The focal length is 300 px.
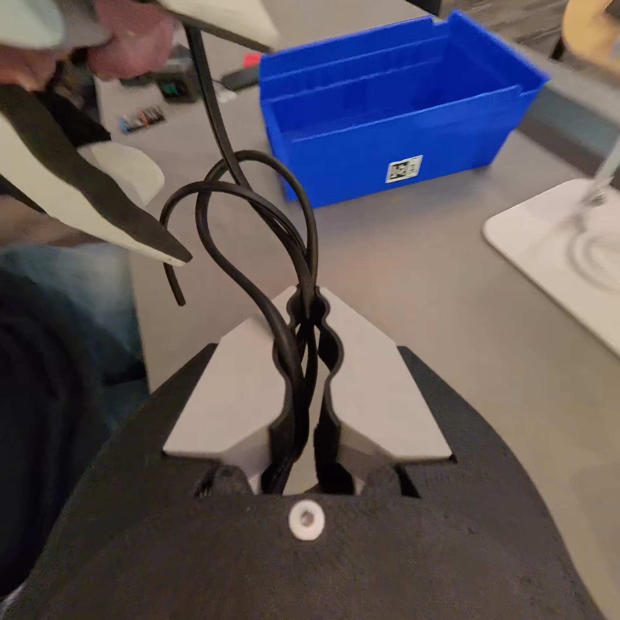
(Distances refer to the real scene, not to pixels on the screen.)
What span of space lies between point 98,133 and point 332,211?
0.955ft

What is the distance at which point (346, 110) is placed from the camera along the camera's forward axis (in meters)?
0.485

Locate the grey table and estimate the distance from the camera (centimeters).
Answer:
(430, 269), 33.7 centimeters

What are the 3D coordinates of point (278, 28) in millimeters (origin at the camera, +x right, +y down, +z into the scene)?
(-77, -669, 722)

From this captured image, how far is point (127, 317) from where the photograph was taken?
1.292 ft

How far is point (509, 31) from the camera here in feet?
6.670

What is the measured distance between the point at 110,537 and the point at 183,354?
281 mm

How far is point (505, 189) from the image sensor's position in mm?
388

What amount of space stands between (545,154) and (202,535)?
55.6cm

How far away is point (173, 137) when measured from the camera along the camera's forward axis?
52.5cm

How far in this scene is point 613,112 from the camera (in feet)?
1.459

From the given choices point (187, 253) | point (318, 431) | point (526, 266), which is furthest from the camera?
point (526, 266)

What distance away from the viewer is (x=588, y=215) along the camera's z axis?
13.56 inches

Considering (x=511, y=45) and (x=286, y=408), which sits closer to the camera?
(x=286, y=408)

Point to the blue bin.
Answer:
(392, 124)

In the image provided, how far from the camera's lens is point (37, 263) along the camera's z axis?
37.0cm

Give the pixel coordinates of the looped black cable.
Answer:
[258, 212]

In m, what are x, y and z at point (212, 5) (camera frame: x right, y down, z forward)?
(-0.024, -0.074, 0.074)

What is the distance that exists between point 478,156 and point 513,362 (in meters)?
0.275

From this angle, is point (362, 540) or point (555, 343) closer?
point (362, 540)
